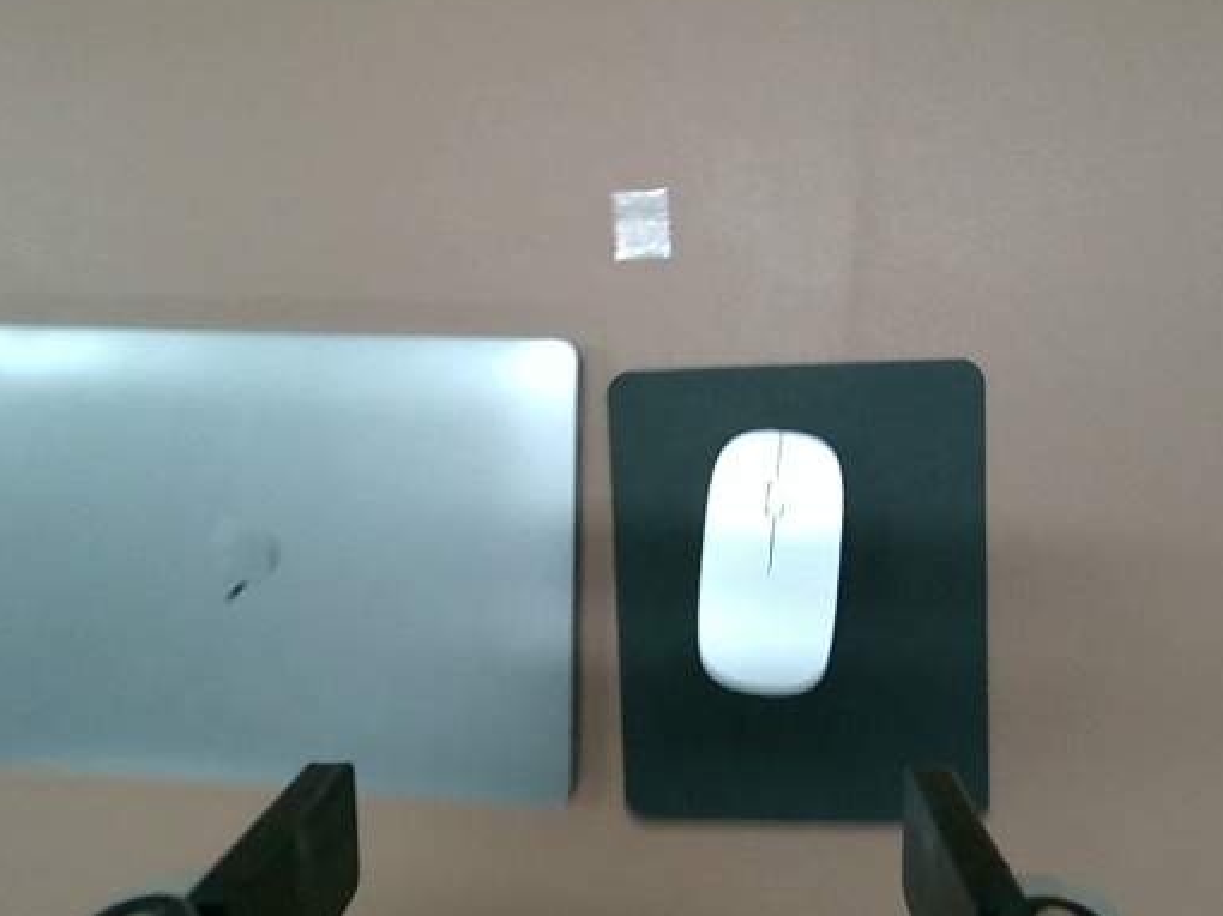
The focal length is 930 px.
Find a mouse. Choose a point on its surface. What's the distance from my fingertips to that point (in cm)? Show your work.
Where the fingertips would meet: pixel (632, 788), depth ~ 16.4 cm
Mouse: pixel (770, 557), depth ~ 40.4 cm
Ahead = object depth - fingertip depth = 40.4 - 16.4 = 24.0 cm
Right of the fingertips ~ 4.5 cm
Down from the fingertips ~ -1.0 cm
Distance = sqrt(ahead**2 + right**2 + down**2) = sqrt(24.0**2 + 4.5**2 + (-1.0)**2) = 24.4 cm
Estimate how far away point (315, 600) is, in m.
0.42
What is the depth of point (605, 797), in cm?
42.3
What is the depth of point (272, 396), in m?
0.42
